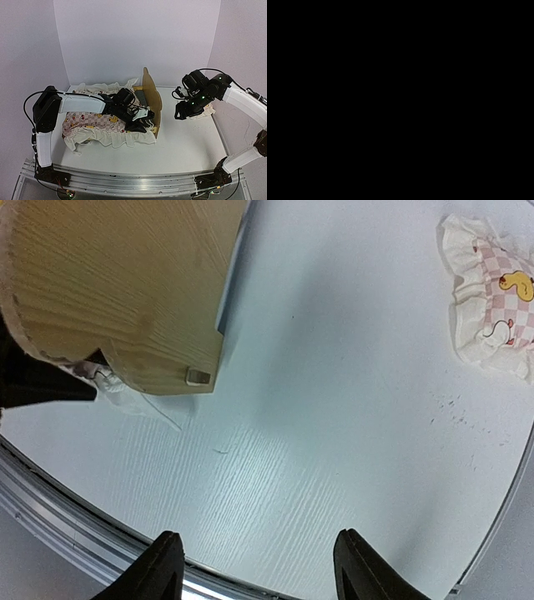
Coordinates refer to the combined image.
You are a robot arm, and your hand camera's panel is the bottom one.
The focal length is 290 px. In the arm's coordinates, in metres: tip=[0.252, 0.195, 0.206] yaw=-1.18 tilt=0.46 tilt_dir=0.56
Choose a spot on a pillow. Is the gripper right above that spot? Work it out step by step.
Pillow: at (497, 309)
Where the gripper would land: (276, 447)
Offset right in the image ≈ 0.249 m
Offset up in the image ≈ 0.146 m
Image right, in the arm's axes = (cos(yaw), sin(yaw)) = (cos(-1.18), sin(-1.18)) = (0.381, -0.925)
Image up, in the arm's axes = (-sin(yaw), cos(yaw)) = (0.925, 0.381)
Move = offset right × image right + offset up × image up = 0.249 × (0.381, -0.925) + 0.146 × (0.925, 0.381) = (0.230, -0.175) m
Target = tip + move = (0.252, 0.195) + (0.230, -0.175) = (0.482, 0.020) m
Length of the move = √(0.230² + (-0.175)²) = 0.289 m
Lined up (within 0.02 m)? 0.289 ≥ 0.02, so no
